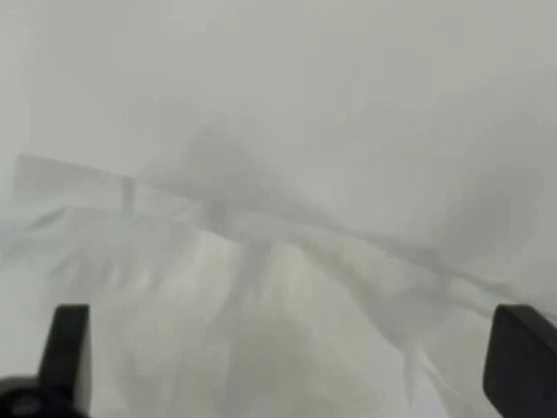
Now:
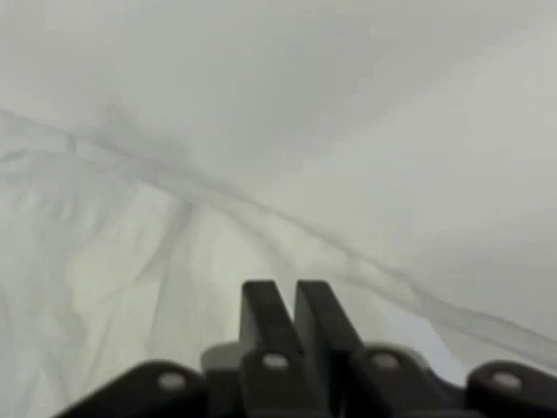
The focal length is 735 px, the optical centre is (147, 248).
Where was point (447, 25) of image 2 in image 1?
out of view
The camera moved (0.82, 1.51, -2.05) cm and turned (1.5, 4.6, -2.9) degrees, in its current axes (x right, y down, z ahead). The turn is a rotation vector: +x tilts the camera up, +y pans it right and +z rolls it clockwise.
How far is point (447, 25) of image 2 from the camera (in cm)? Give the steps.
Match in image 1: out of view, so can't triangulate
Depth by eye ≈ 18.8 cm
